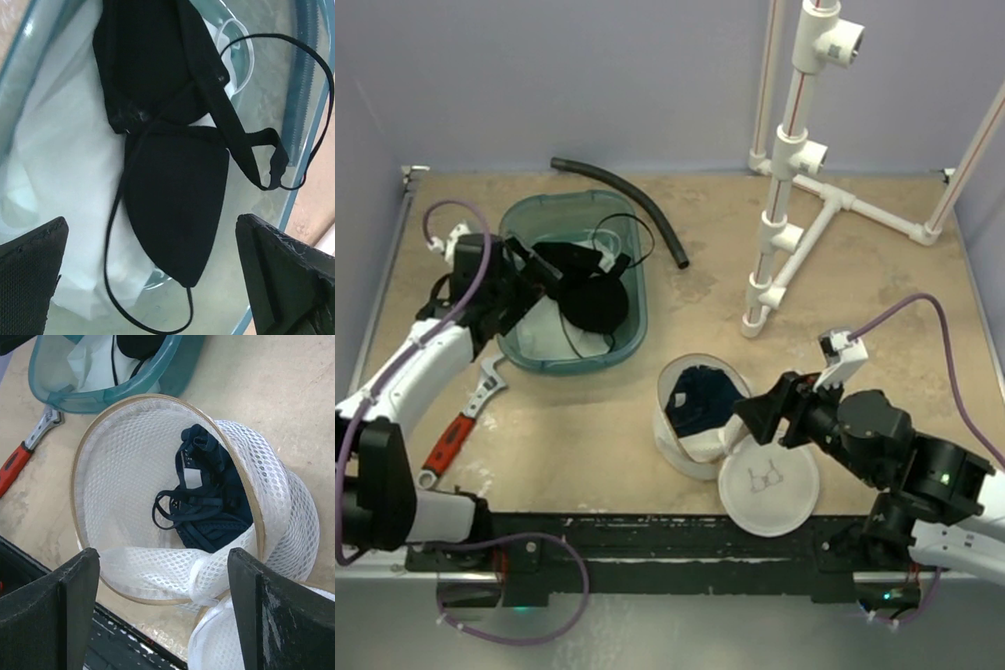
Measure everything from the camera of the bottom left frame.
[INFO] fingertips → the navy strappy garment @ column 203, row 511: 17 centimetres
